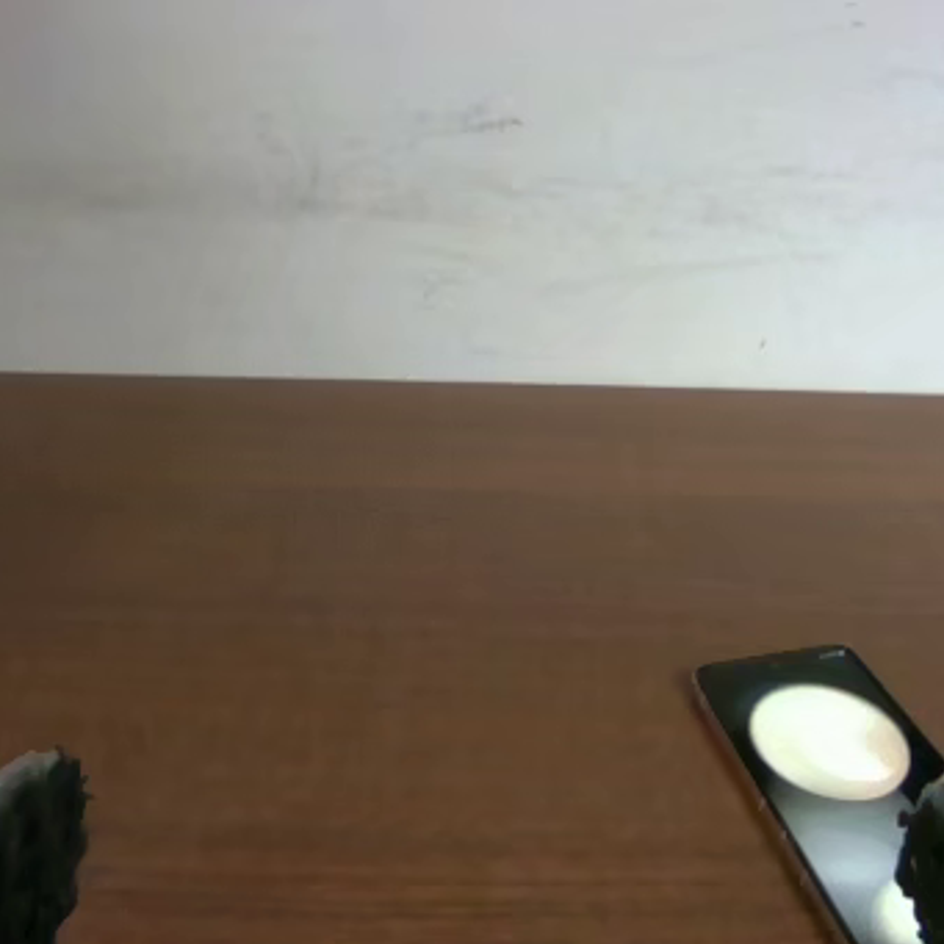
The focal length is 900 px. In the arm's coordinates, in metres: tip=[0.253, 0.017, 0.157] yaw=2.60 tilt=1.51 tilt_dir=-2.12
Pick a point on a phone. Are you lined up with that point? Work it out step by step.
Phone: pixel (840, 762)
Where the gripper would land if lowered vertically: below the picture
Offset right in the picture ~ 0.115 m
Offset up in the picture ~ 0.165 m
Picture right, in the arm's axes = (cos(yaw), sin(yaw)) = (cos(2.60), sin(2.60)) = (-0.857, 0.516)
Picture up, in the arm's axes = (-sin(yaw), cos(yaw)) = (-0.516, -0.857)
Move = offset right * picture right + offset up * picture up = 0.115 * (-0.857, 0.516) + 0.165 * (-0.516, -0.857) = (-0.184, -0.082) m
New position = tip + move = (0.253, 0.017) + (-0.184, -0.082) = (0.069, -0.065) m
Length of the move = sqrt((-0.184)**2 + (-0.082)**2) = 0.201 m
Lined up (within 0.02 m)? 0.201 >= 0.02, so no
